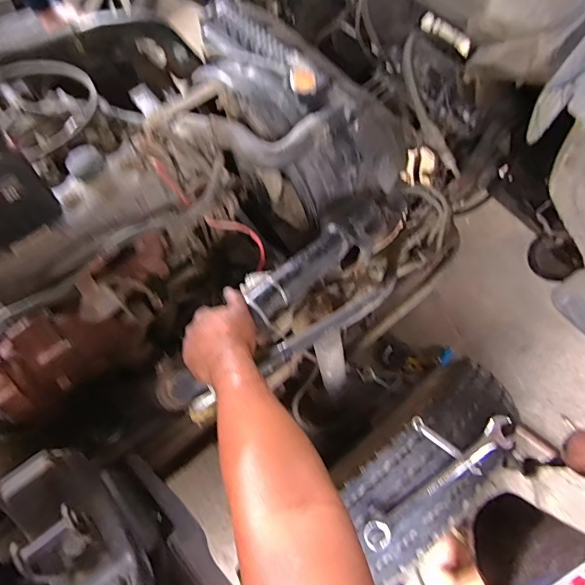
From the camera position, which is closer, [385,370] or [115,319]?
[115,319]

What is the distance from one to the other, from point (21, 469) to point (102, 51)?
868 millimetres

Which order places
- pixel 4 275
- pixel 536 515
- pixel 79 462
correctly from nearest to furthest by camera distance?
pixel 79 462
pixel 4 275
pixel 536 515

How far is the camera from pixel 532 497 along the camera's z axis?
1253 millimetres

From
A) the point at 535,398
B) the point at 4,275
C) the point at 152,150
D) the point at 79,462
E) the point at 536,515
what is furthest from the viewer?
the point at 535,398

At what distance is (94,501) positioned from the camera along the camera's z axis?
1.610ft

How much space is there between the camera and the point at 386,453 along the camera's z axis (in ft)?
2.19

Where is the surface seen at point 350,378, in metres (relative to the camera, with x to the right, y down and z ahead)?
(0.201, 0.295, 1.423)

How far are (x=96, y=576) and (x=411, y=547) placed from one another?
0.43 m

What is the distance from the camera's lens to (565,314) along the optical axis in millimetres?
775

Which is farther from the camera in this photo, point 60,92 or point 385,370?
point 385,370

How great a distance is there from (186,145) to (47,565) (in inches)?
23.63

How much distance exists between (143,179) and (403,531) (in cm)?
68.2

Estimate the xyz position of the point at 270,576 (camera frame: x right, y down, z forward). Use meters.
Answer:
(-0.015, 0.192, 0.278)

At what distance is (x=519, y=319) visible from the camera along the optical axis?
147.8 centimetres

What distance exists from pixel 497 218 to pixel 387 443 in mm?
1275

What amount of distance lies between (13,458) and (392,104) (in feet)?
4.03

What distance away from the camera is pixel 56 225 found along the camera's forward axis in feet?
2.07

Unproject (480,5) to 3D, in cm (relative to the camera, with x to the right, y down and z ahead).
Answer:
(36.6, -55.8, 80.0)

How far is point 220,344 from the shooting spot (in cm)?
55.5

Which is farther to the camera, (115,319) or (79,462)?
(115,319)

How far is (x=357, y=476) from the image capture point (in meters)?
0.66

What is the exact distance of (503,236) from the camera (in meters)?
1.61
